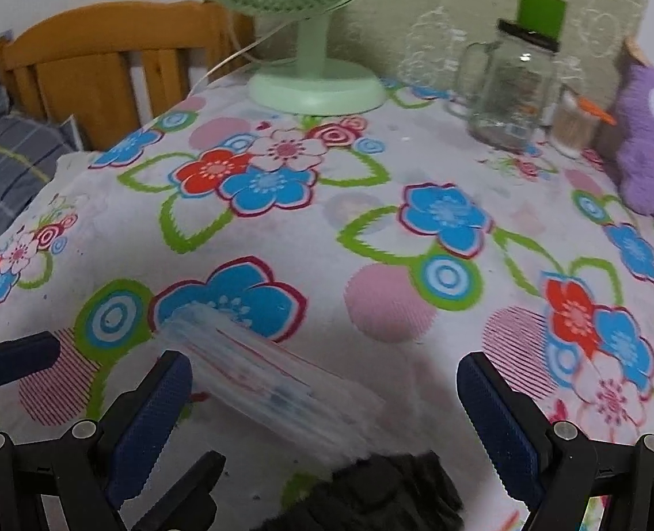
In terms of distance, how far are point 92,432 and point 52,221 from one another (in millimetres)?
239

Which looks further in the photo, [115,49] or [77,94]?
[77,94]

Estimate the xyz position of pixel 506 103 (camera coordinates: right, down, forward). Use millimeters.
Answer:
(185, -166, 304)

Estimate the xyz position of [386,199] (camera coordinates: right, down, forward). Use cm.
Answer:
(4.5, -5.0, 26.2)

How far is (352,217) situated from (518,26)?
0.26 meters

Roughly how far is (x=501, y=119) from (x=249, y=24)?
395mm

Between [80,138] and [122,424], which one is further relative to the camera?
[80,138]

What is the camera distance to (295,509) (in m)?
0.11

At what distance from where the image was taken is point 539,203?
28.1 centimetres

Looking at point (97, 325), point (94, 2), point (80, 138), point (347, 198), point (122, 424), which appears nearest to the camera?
point (122, 424)

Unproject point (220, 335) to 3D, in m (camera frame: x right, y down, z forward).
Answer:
(-0.048, 0.032, 0.154)

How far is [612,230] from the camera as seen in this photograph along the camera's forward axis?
269 mm

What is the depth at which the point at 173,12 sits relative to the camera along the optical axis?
428 millimetres

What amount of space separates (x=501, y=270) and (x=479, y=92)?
22.1 cm

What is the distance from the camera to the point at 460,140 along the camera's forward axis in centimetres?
34.6

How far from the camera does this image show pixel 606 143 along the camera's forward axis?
365mm

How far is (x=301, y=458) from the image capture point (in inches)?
5.49

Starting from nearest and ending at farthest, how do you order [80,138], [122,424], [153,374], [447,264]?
[122,424], [153,374], [447,264], [80,138]

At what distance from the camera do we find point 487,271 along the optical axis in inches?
8.69

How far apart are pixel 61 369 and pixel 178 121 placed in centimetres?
27.9

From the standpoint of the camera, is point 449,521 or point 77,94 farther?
point 77,94

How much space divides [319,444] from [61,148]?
83.5 centimetres

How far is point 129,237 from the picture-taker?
0.713 feet
